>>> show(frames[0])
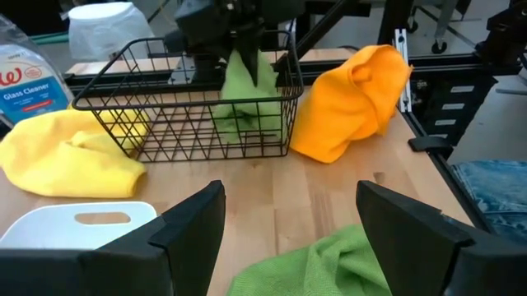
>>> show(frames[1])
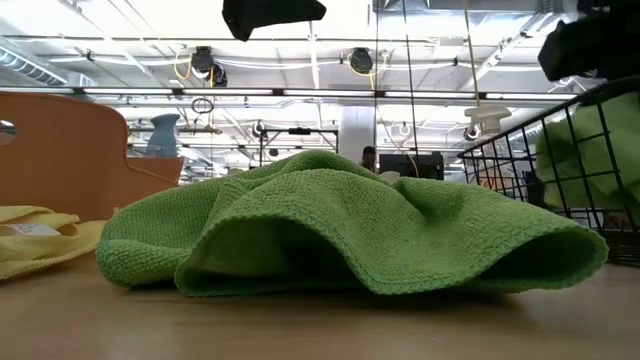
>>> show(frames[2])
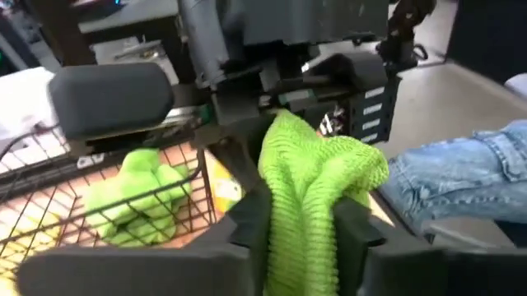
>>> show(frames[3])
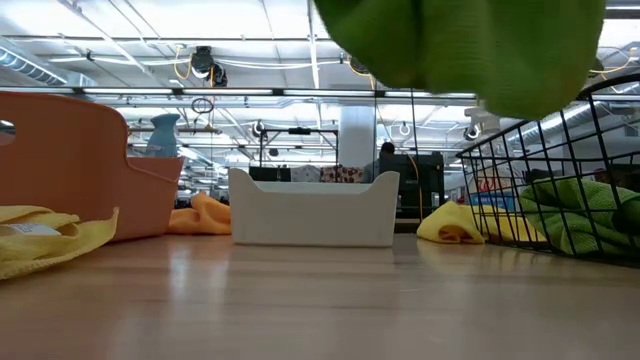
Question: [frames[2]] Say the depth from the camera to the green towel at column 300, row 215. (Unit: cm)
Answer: It's roughly 8.8 centimetres from the lens.

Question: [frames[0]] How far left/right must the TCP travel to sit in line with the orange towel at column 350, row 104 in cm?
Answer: It comes to 10.4 centimetres to the right.

